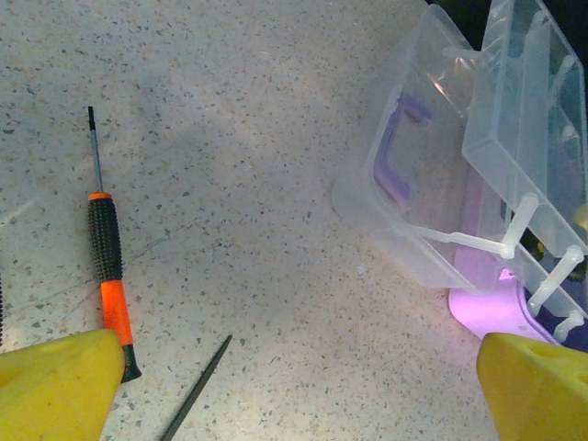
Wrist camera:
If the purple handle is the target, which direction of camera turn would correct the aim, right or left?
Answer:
right
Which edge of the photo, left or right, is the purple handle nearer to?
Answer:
right
